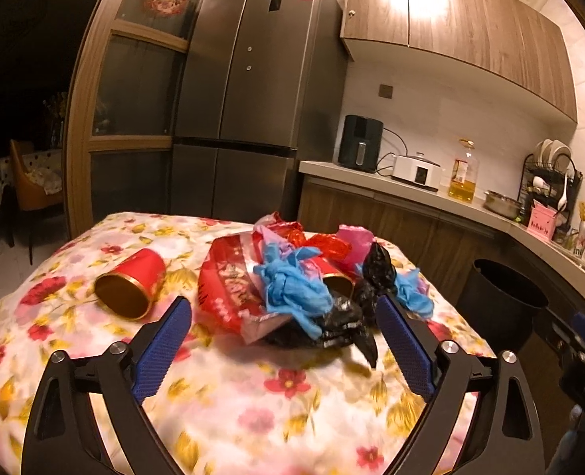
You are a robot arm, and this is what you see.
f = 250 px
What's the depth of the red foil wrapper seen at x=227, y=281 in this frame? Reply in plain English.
Maybe 27.5cm.
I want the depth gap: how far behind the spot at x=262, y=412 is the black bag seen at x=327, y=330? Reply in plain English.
Estimated 6.6cm.
